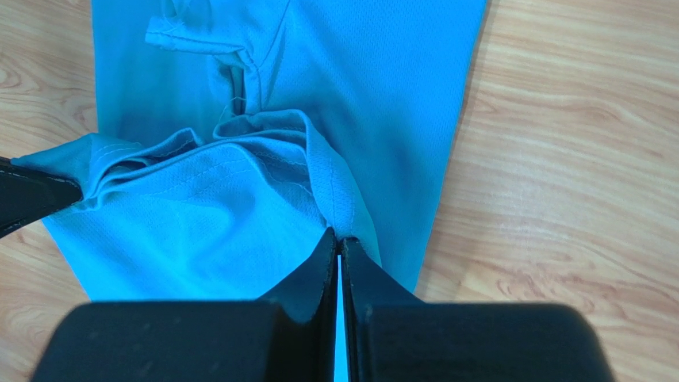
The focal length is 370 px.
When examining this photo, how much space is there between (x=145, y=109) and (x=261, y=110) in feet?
0.265

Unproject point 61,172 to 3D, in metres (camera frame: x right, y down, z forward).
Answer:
(-0.145, -0.009, 0.193)

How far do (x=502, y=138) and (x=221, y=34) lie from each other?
0.152m

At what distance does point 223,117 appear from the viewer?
0.675 ft

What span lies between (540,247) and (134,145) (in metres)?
0.215

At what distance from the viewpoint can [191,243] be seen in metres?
0.206

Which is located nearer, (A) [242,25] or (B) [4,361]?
(A) [242,25]

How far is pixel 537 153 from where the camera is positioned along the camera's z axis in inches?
6.82

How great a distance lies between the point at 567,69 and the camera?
6.35 inches

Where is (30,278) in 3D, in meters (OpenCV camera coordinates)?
(-0.255, 0.072, 0.306)

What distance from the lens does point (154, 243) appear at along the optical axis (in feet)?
0.694

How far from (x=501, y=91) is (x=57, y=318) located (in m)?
0.373

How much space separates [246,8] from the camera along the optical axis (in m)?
0.191

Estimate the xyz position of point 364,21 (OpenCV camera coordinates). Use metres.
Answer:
(0.012, -0.082, 0.177)

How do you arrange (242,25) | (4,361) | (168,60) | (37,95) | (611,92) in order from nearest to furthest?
(611,92), (242,25), (168,60), (37,95), (4,361)

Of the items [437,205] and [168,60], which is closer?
[437,205]

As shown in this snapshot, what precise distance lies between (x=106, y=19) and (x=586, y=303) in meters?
0.307

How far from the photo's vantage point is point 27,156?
187 millimetres

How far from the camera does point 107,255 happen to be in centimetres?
21.8

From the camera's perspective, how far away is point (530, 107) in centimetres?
16.9

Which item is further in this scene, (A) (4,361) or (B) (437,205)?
(A) (4,361)

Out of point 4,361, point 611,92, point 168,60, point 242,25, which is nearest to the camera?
point 611,92

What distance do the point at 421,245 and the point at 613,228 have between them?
0.295 feet
